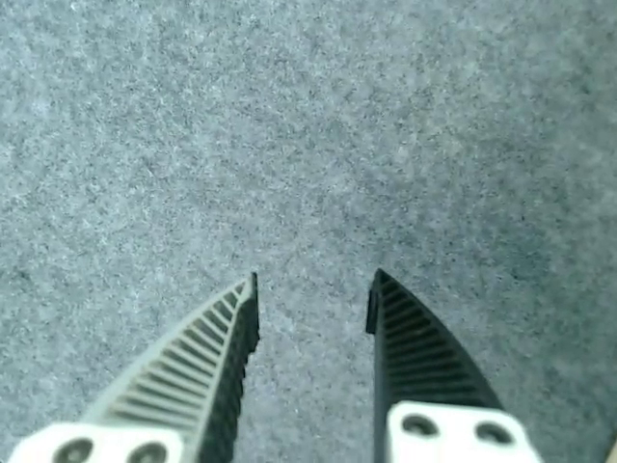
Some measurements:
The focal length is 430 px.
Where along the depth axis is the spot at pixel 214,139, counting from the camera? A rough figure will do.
201 mm.
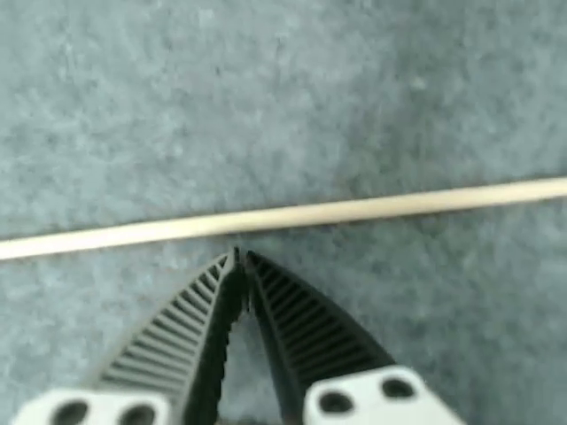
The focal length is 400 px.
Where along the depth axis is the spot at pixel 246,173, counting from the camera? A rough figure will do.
123 mm.
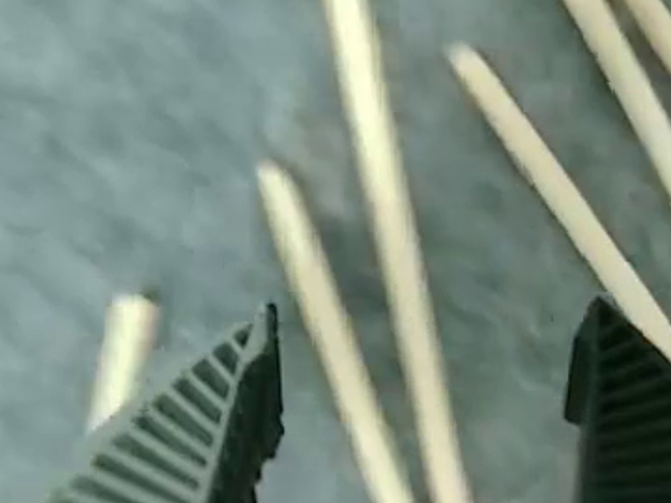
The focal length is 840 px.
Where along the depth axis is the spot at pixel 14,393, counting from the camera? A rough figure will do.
150 mm.
